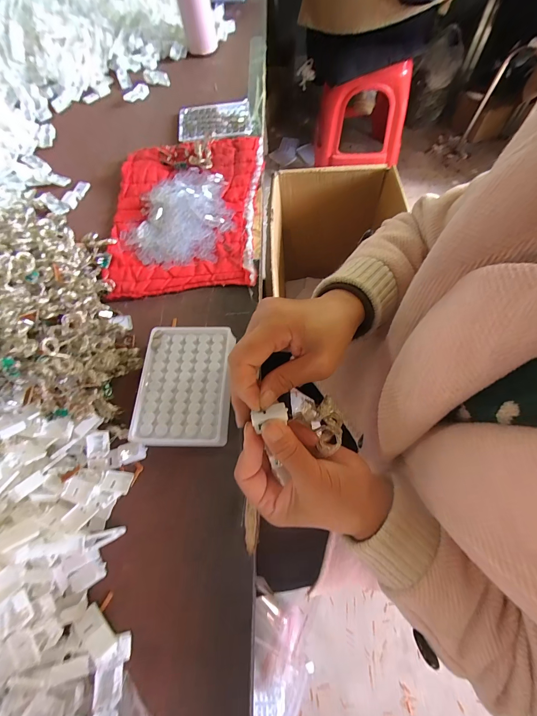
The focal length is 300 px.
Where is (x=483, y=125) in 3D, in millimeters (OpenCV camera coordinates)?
(1030, -1114, 1384)

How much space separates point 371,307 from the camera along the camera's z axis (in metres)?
0.27

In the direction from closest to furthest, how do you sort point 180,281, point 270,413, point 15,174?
point 270,413 < point 180,281 < point 15,174

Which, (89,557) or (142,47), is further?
(142,47)

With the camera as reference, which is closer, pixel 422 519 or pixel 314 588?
pixel 422 519

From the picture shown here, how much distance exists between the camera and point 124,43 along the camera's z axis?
0.64m

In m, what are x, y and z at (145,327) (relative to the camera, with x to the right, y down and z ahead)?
(-0.161, -0.041, 0.407)

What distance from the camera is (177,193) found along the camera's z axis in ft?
1.51

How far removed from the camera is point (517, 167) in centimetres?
17.5

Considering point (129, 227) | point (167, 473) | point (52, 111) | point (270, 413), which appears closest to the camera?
point (270, 413)

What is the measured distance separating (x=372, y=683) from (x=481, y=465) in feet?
3.23

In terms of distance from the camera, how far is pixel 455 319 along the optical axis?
0.20 meters

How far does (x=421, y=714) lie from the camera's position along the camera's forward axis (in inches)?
29.62

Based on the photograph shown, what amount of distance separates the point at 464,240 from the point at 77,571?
432 millimetres

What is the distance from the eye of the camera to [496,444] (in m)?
0.18

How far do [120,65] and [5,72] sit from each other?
215mm

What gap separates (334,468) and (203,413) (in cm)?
15.2

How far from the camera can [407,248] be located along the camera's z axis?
0.31 metres

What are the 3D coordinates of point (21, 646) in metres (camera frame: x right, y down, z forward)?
(-0.200, 0.234, 0.258)

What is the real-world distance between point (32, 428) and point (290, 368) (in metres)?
0.27

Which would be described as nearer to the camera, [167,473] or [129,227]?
[167,473]

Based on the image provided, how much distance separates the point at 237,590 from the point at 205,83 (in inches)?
33.27

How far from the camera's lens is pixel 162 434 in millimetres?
317
